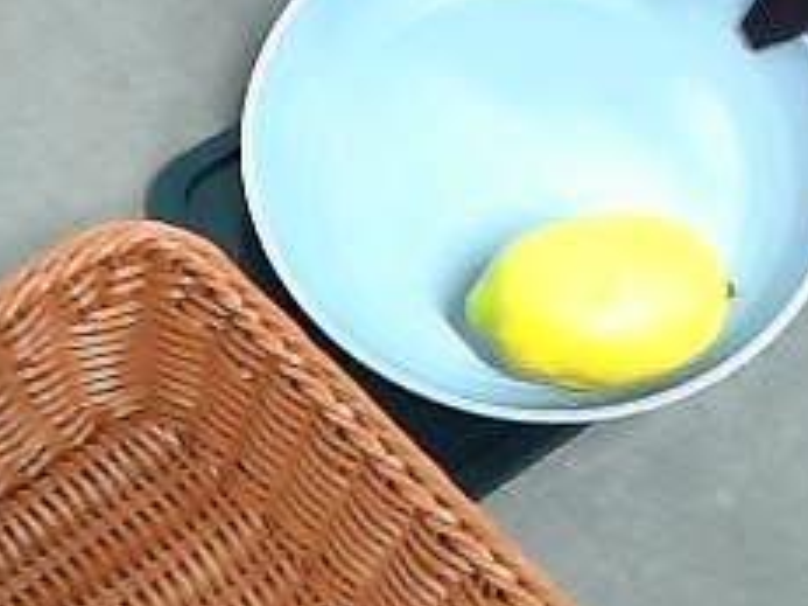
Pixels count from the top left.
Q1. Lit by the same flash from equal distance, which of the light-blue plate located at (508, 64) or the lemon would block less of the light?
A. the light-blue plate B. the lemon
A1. B. the lemon

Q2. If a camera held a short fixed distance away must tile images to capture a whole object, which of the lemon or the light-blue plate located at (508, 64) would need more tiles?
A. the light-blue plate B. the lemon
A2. A. the light-blue plate

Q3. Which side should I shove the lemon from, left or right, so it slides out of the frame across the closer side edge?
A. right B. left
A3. B. left

